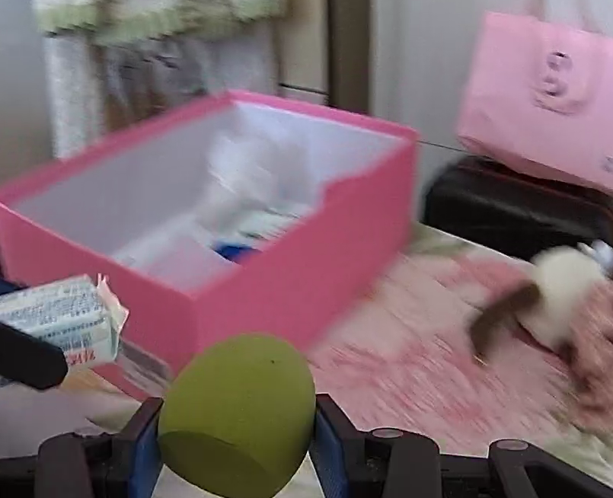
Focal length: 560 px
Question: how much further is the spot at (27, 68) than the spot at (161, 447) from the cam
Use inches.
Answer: It's 53.9 in deeper.

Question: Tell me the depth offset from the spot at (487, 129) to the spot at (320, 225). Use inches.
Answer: Estimated -23.3 in.

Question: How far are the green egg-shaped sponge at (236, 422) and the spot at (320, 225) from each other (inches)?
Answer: Around 9.6 in, point to point.

